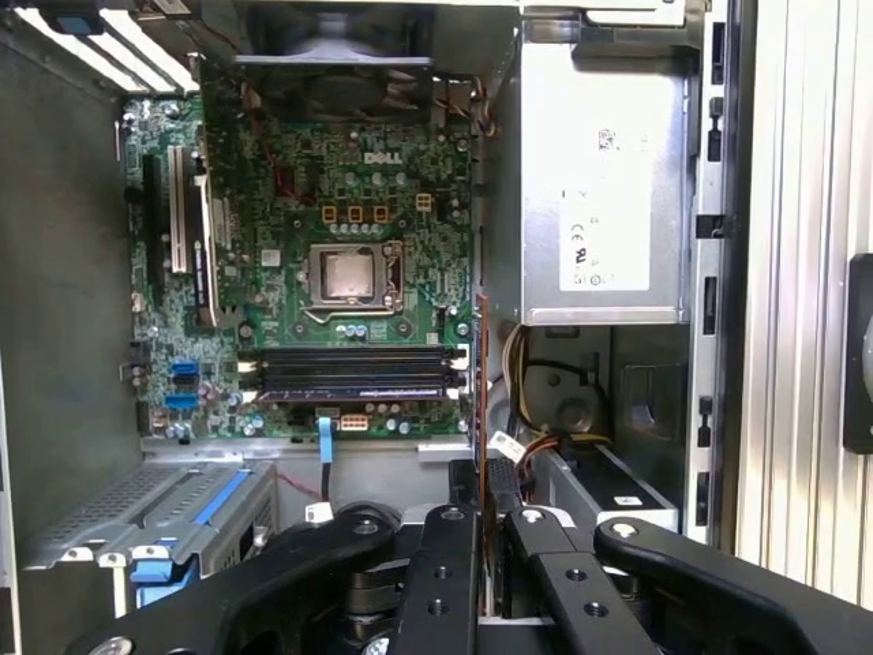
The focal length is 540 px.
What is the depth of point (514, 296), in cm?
26.9
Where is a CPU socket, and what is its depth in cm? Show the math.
Location: (356, 279)
Opposite edges: (309, 279), (403, 276)
Apparent size = sqrt((403 - 309)^2 + (279 - 276)^2) = 94 px
Physical size ≈ 6.7 cm
Distance from the camera = focal length * physical size / apparent size = 540 * 6.7 / 94 = 38.5 cm
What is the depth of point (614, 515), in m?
0.263
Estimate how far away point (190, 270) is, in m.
0.372
